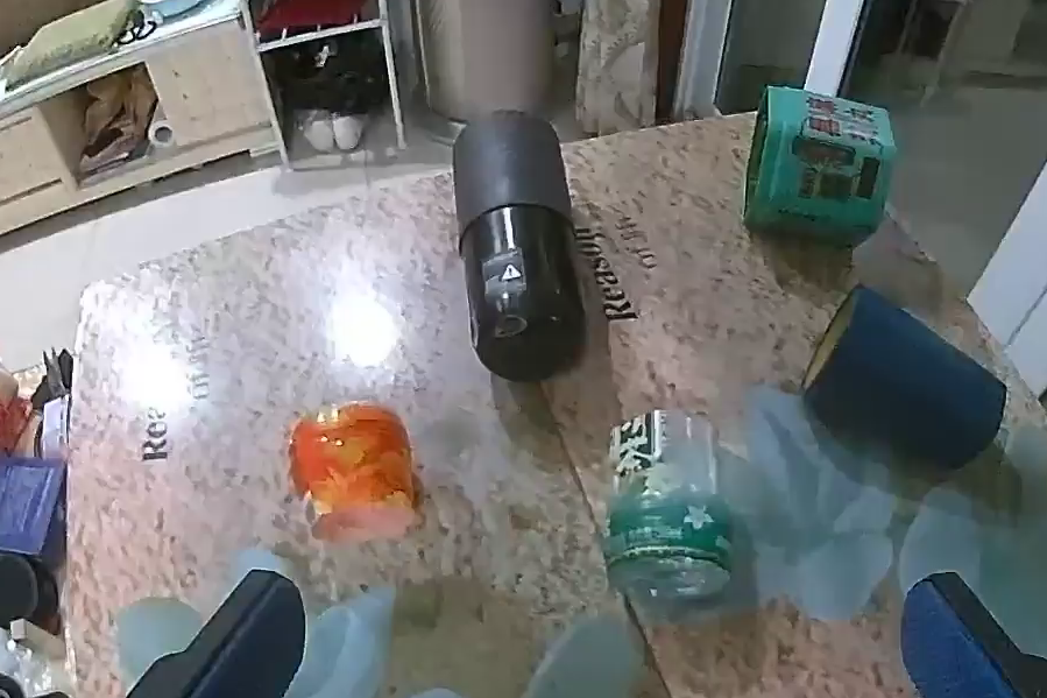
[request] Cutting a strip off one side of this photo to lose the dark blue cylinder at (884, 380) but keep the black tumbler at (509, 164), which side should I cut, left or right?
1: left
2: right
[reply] 2: right
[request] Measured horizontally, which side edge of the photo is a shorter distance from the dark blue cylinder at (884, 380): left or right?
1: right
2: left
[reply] 1: right
